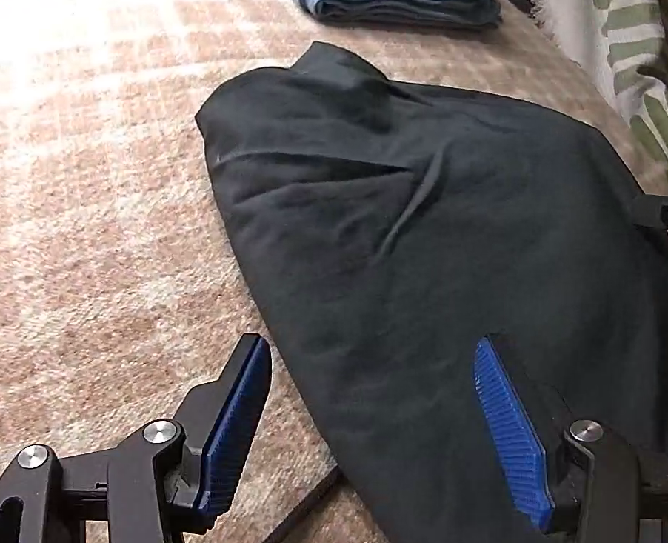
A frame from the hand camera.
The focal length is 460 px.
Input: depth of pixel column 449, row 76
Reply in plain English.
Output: The distance between the lens and pixel column 449, row 76 is 11.3 in.
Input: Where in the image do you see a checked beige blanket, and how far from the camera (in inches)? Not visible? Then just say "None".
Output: column 12, row 177, 5.9 in
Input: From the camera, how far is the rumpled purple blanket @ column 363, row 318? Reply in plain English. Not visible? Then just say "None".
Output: None
